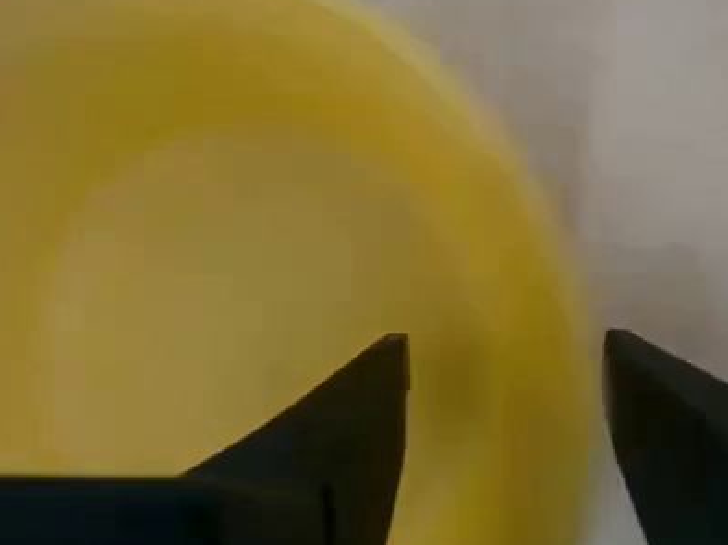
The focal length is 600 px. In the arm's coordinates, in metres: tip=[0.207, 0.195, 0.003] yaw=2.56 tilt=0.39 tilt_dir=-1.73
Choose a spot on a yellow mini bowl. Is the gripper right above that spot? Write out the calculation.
Yellow mini bowl: pixel (191, 187)
Where the gripper would land: (500, 356)
Gap right in the image ≈ -0.061 m
Gap up in the image ≈ 0.031 m
Image right, in the arm's axes = (cos(yaw), sin(yaw)) = (cos(2.56), sin(2.56)) = (-0.836, 0.549)
Image up, in the arm's axes = (-sin(yaw), cos(yaw)) = (-0.549, -0.836)
Move = gap right × image right + gap up × image up = -0.061 × (-0.836, 0.549) + 0.031 × (-0.549, -0.836) = (0.034, -0.059) m
Goal = tip + move = (0.207, 0.195) + (0.034, -0.059) = (0.241, 0.136) m
Length of the move = √(0.034² + (-0.059)²) = 0.068 m
Lined up (within 0.02 m)? 0.068 ≥ 0.02, so no
